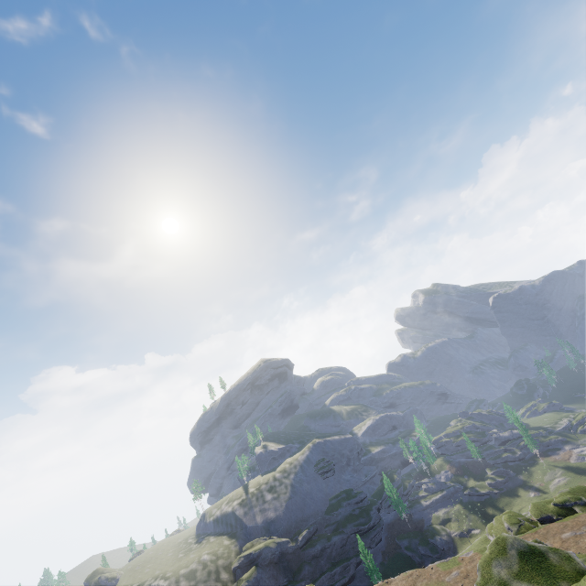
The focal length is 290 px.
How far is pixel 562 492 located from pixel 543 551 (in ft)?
81.2

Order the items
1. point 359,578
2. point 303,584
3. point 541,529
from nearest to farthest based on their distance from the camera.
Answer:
point 541,529 < point 303,584 < point 359,578

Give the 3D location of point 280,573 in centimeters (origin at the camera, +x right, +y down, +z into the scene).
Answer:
(-315, 7142, 7456)

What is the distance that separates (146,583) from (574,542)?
97792 millimetres

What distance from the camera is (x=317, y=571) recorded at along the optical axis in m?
76.7

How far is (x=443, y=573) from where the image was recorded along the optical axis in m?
41.4

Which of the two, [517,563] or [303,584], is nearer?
[517,563]

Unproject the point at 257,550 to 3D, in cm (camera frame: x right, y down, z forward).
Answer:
(-911, 6664, 7575)

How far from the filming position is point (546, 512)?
143 feet

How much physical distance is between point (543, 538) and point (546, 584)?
18.7m

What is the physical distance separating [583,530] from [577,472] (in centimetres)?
5702

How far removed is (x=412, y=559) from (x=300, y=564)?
30.6 m

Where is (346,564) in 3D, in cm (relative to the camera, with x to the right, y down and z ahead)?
(1425, 7221, 7794)

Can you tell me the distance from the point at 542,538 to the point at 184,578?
83076 mm

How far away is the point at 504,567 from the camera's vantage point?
94.2ft

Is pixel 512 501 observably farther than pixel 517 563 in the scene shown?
Yes

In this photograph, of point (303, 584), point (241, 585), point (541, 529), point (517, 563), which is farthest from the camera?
point (303, 584)

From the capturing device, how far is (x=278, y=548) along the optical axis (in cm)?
7706

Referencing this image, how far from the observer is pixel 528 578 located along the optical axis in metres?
27.2

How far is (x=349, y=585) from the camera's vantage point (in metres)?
77.2

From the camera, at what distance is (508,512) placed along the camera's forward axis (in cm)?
4744

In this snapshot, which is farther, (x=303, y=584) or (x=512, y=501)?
(x=512, y=501)

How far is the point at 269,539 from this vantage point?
7981 centimetres
